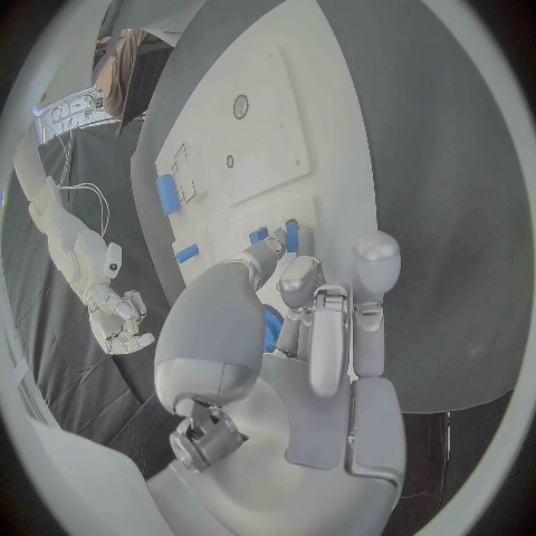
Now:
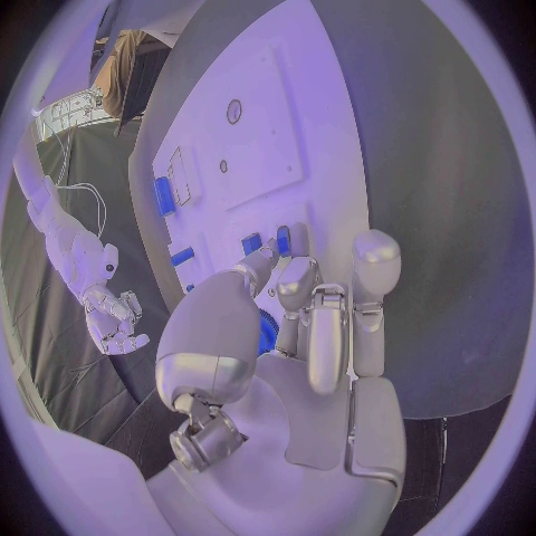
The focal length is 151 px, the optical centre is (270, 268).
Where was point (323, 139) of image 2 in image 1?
[330, 133]
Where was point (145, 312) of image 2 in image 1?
[150, 311]
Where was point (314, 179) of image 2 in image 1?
[322, 173]
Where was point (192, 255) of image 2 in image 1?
[197, 252]
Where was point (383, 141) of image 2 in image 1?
[389, 135]
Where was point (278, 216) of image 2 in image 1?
[286, 209]
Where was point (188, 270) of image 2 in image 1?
[192, 268]
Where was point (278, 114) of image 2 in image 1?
[285, 109]
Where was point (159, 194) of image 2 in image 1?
[163, 192]
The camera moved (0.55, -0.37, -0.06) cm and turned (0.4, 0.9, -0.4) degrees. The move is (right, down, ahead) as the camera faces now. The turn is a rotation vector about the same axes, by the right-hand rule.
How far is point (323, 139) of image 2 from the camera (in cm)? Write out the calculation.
Same point in image 1: (330, 133)
Lens distortion: too large to triangulate
Estimated depth ≈ 10.5 cm
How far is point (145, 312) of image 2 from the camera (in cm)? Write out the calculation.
Same point in image 1: (150, 311)
Lens distortion: too large to triangulate
Estimated depth ≈ 90.2 cm
